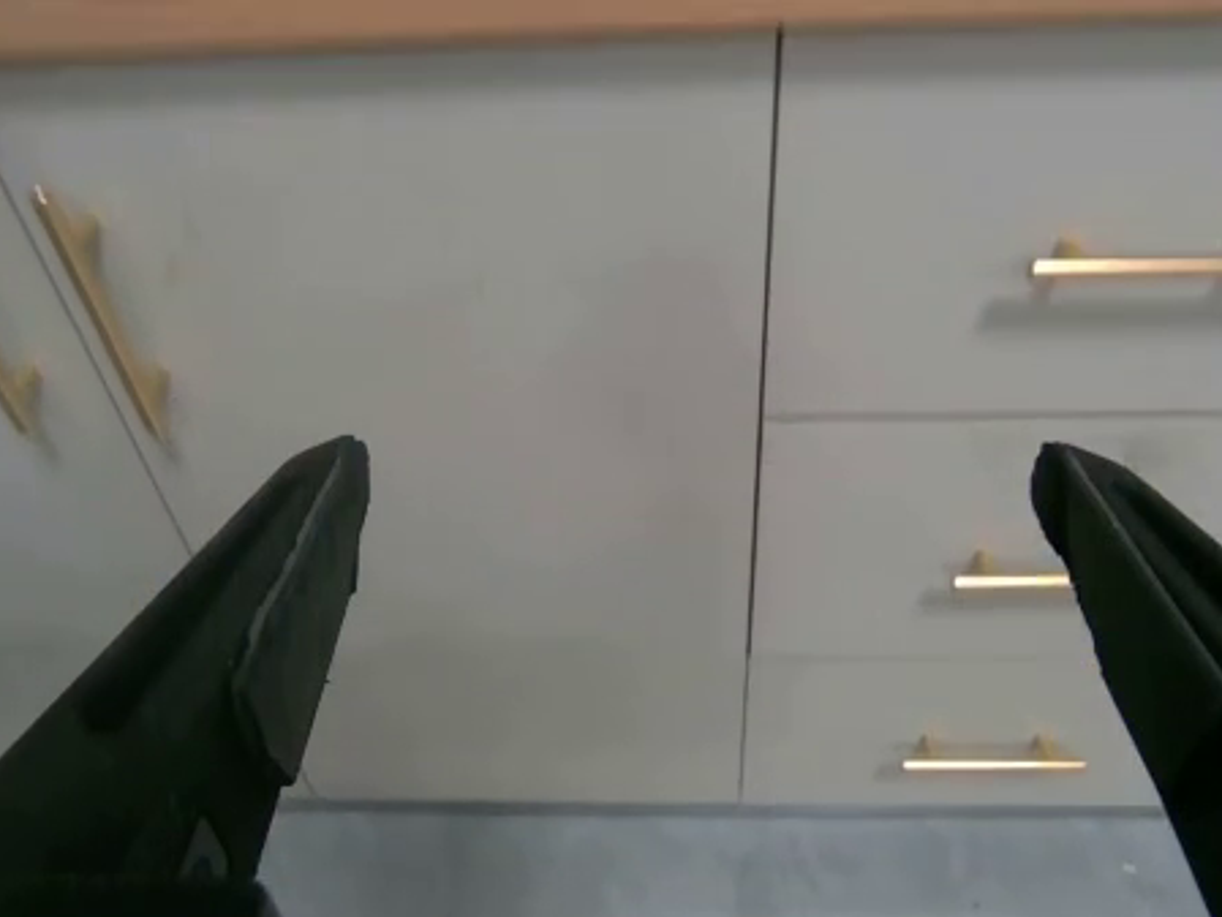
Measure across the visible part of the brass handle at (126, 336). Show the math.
Real size ≈ 13.2 cm
Endpoints: (61, 205), (168, 420)
Size in the image = √((168 − 61)² + (420 − 205)²) = 240 px
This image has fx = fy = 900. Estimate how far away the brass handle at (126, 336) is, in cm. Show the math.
Distance from the camera = focal length × real size ÷ size in the image = 900 × 13.2 ÷ 240 = 49.5 cm
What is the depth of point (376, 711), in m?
0.735
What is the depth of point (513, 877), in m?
0.858
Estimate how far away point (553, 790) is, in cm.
79.4
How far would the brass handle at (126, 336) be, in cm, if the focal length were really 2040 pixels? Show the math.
Distance from the camera = focal length × real size ÷ size in the image = 2040 × 13.2 ÷ 240 = 112.2 cm
